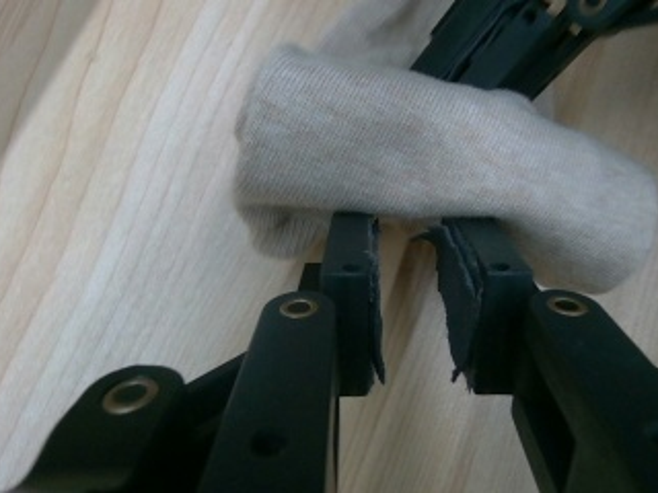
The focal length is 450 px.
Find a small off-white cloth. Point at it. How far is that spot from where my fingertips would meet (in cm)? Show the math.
Where the fingertips would meet: at (396, 227), depth ≈ 10.8 cm
Small off-white cloth: at (375, 138), depth ≈ 7.2 cm
Forward = object depth - fingertip depth = 7.2 - 10.8 = -3.6 cm
Right of the fingertips ≈ -0.5 cm
Down from the fingertips ≈ -1.3 cm
Distance = sqrt(forward^2 + right^2 + down^2) = sqrt((-3.6)^2 + (-0.5)^2 + (-1.3)^2) = 3.9 cm
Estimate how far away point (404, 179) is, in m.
0.076
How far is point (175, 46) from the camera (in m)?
0.142
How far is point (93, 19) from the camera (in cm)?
14.3
